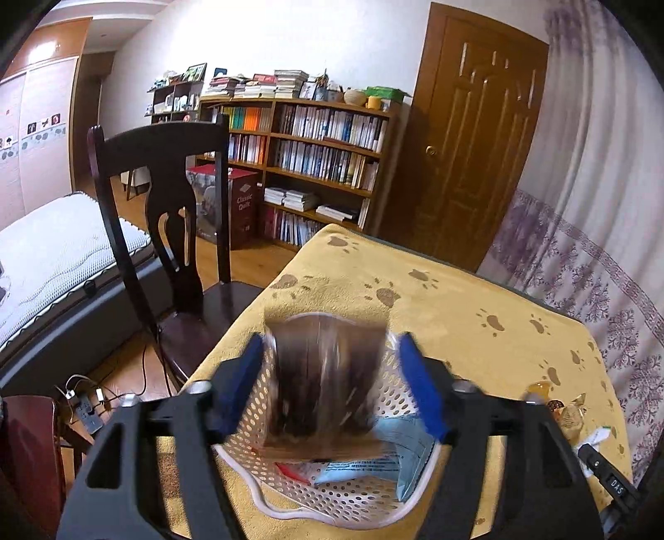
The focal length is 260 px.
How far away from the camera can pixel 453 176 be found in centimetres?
145.9

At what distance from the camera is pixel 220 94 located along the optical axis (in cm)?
152.5

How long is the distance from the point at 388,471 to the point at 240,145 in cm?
213.5

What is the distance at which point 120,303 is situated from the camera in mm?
831

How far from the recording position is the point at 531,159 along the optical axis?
99.1 cm

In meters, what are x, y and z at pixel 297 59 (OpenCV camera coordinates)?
(-0.238, -1.597, 1.415)

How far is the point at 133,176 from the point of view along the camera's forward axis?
2.325m

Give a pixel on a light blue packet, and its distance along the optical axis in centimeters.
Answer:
(399, 457), 13.2 centimeters

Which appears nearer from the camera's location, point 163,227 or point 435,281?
point 435,281

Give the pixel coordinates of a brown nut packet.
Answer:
(328,386)

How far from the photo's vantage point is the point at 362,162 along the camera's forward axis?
147.7 centimetres

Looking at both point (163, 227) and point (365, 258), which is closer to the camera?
point (365, 258)

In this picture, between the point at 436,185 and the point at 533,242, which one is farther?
the point at 436,185

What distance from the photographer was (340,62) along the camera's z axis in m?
1.342

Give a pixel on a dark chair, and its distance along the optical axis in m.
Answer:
[166, 233], 0.559 m

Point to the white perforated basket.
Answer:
(332, 503)

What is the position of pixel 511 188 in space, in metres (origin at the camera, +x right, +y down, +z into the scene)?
(1.210, -0.557, 1.310)

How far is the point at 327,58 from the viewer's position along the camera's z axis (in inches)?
53.28

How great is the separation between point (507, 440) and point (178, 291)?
0.769 meters

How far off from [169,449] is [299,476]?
0.384 ft

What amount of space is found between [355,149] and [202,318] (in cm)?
127.4
